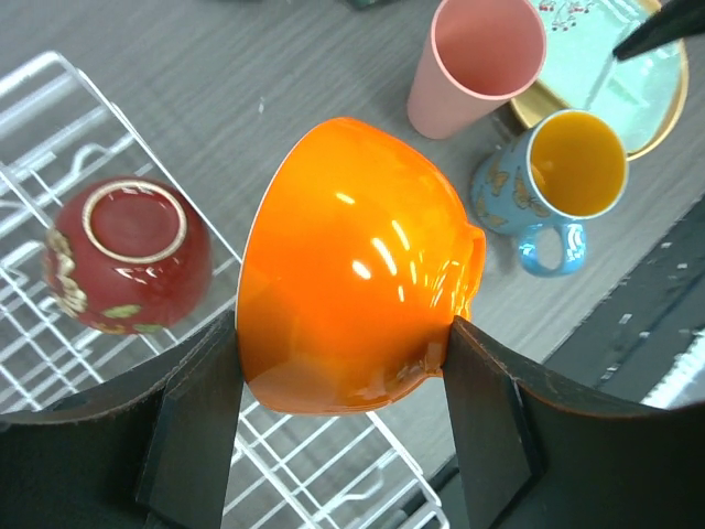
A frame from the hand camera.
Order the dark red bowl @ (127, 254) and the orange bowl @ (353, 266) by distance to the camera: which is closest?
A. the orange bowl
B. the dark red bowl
A.
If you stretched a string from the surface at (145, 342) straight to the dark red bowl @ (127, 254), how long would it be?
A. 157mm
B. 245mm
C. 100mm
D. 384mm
A.
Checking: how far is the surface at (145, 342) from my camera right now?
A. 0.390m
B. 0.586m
A.
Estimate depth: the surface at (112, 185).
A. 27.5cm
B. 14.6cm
A.
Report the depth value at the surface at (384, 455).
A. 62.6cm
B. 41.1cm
B.
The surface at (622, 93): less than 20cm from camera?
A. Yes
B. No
B.
